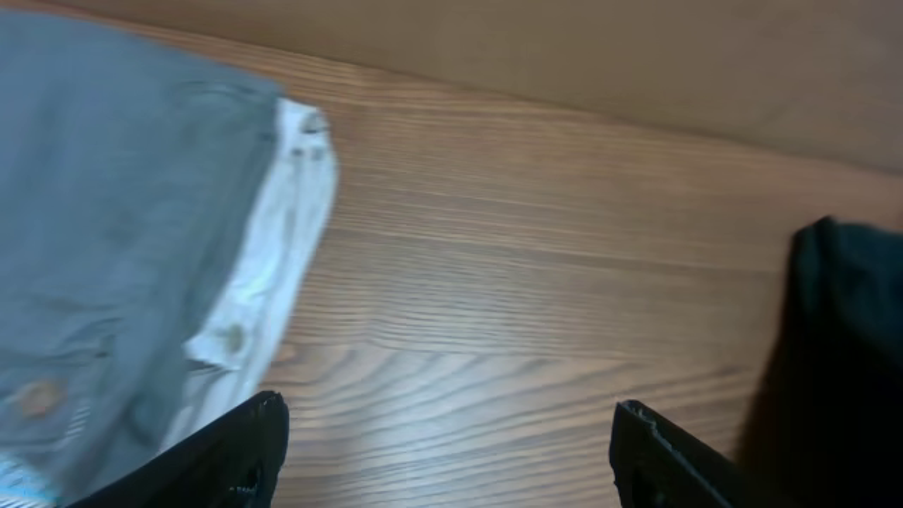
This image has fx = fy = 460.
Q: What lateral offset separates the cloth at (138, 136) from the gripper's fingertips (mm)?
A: Left: 162 mm
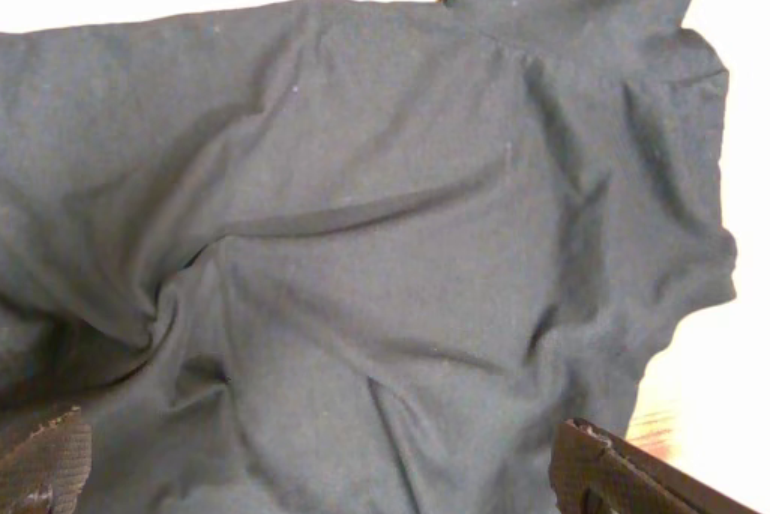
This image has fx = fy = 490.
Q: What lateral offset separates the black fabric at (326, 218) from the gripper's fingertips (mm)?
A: Right: 2 mm
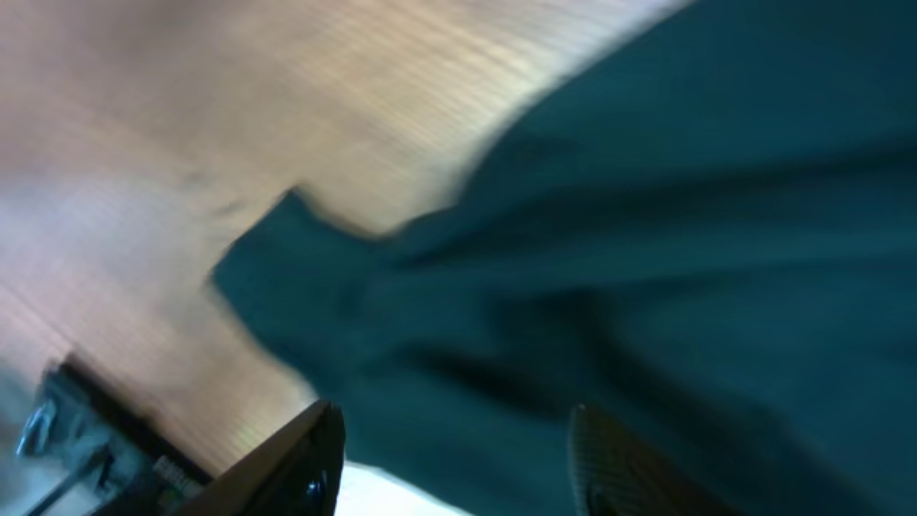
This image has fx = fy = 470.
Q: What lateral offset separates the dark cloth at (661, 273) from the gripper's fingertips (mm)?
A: Right: 109 mm
